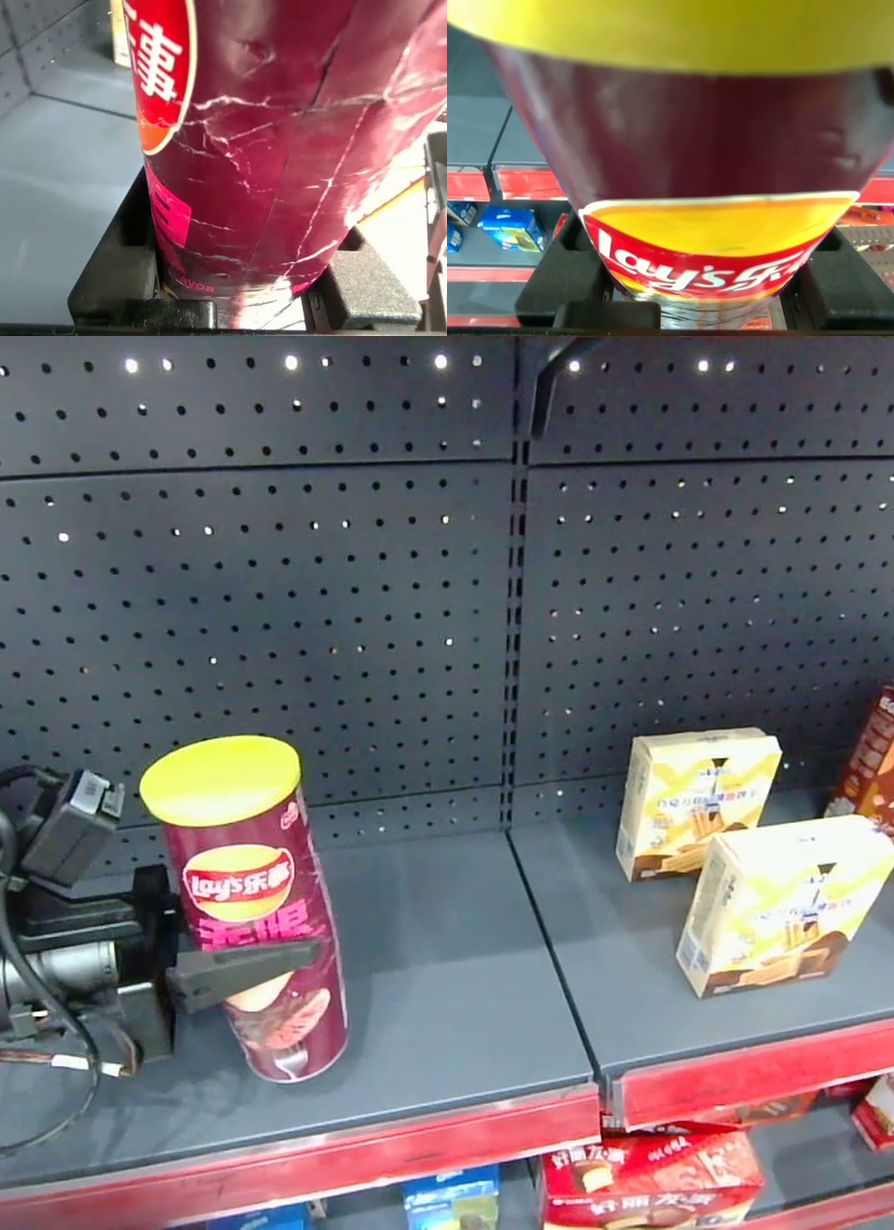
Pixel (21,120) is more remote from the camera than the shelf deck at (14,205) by 56 mm.
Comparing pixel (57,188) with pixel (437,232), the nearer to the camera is pixel (57,188).
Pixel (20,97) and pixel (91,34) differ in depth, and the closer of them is pixel (20,97).
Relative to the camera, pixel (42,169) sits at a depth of 248 mm.
